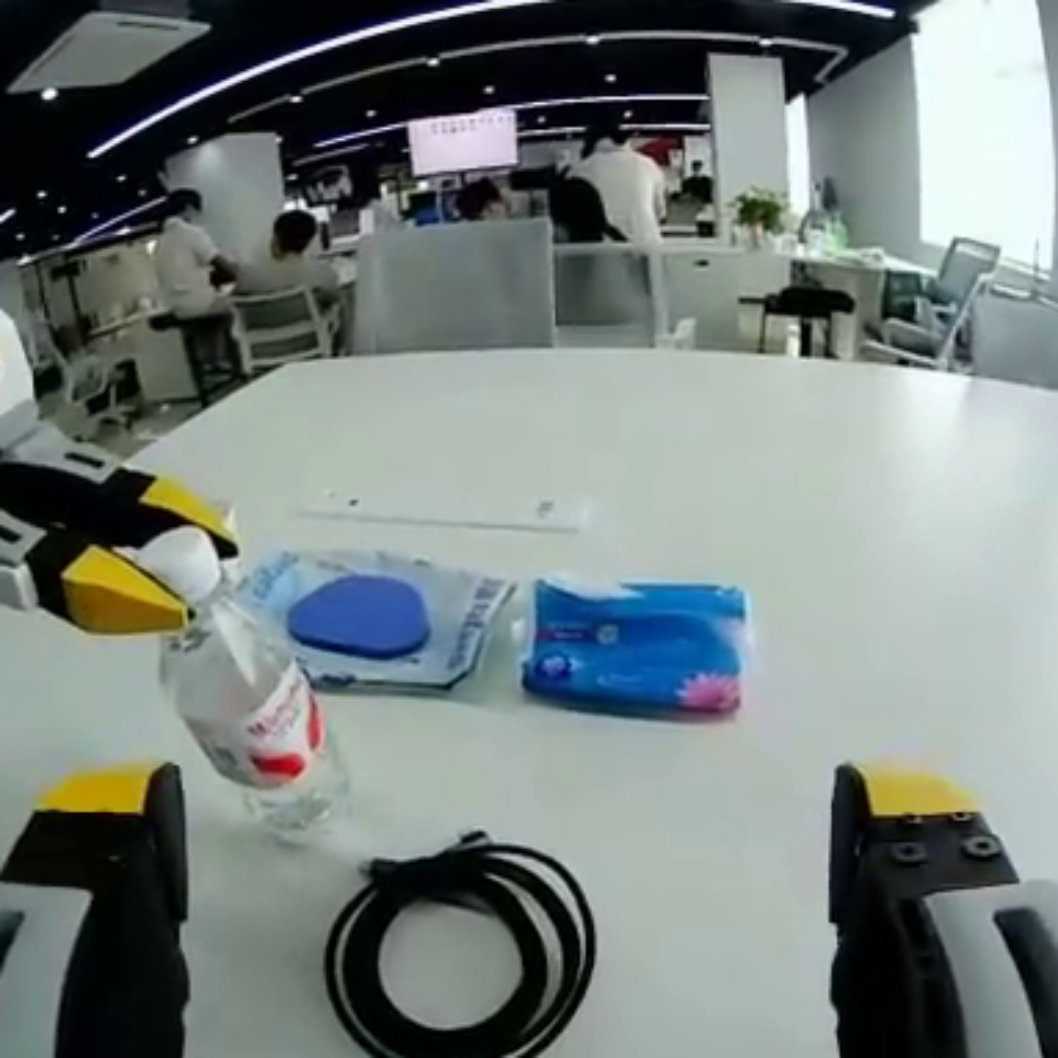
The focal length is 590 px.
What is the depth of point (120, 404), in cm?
388.9
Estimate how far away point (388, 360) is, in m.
1.121
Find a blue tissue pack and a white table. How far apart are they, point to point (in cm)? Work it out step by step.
Blue tissue pack: pixel (639, 647), depth ≈ 34.2 cm
White table: pixel (998, 559), depth ≈ 39.5 cm
Difference in the image plane ≈ 38.0 cm
Depth difference = 39.5 - 34.2 = 5.3 cm
Straight-line distance = sqrt(difference in the image plane^2 + depth difference^2) = sqrt(38.0^2 + 5.3^2) = 38.4 cm
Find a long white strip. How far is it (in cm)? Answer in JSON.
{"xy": [446, 509], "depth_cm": 56.6}
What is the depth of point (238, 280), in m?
2.605
